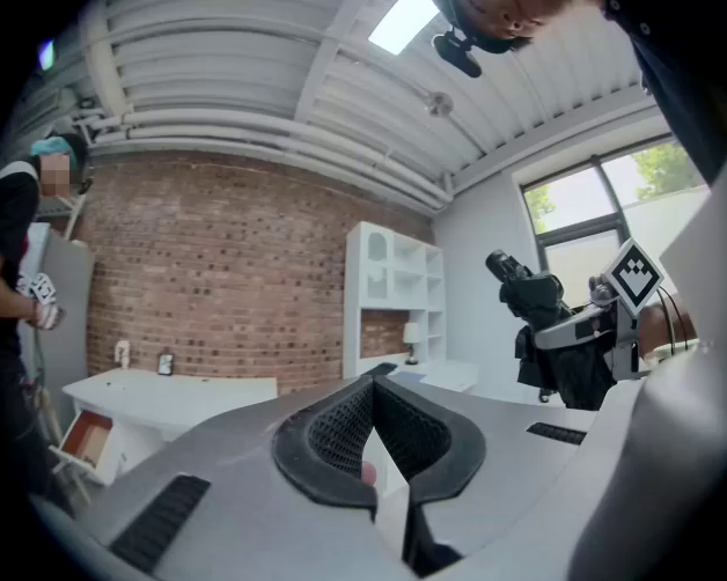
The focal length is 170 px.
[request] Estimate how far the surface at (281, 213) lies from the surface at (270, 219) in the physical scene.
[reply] 0.110 meters
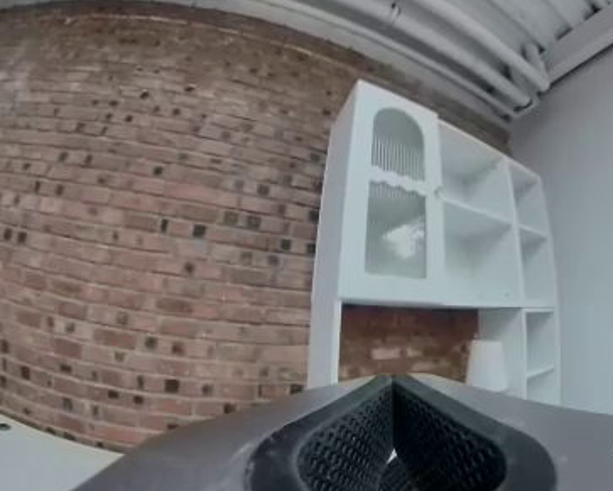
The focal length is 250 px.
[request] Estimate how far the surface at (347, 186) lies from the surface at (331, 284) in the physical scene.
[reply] 0.240 meters
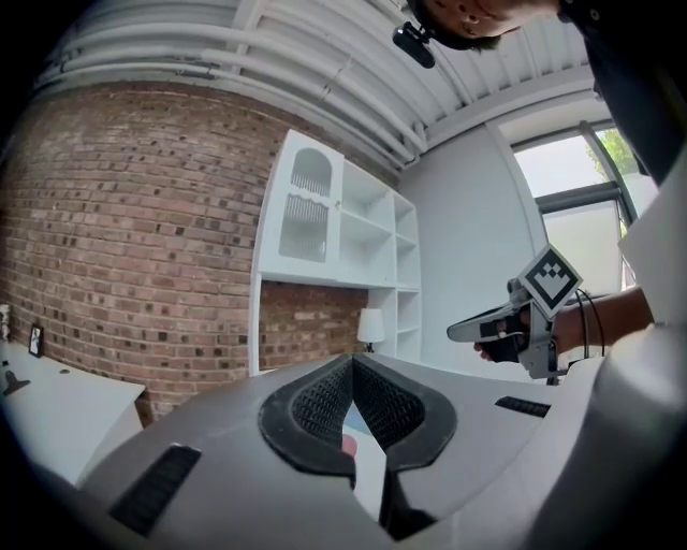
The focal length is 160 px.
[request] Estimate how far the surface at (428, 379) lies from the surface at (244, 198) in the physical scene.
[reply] 0.988 meters
